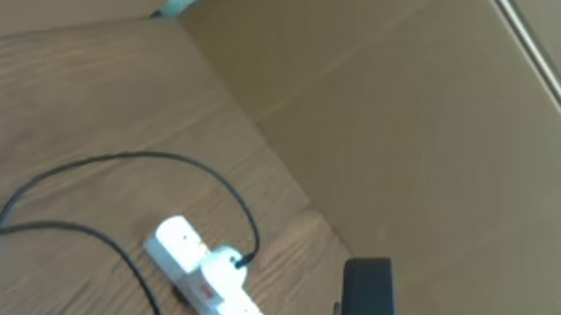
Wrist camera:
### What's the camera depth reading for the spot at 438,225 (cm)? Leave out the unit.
99.0

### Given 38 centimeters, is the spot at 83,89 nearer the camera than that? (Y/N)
N.

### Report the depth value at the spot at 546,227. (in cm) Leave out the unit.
93.0

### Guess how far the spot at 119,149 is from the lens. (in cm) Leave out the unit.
74.5

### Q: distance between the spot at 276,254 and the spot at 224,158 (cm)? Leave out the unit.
15.9

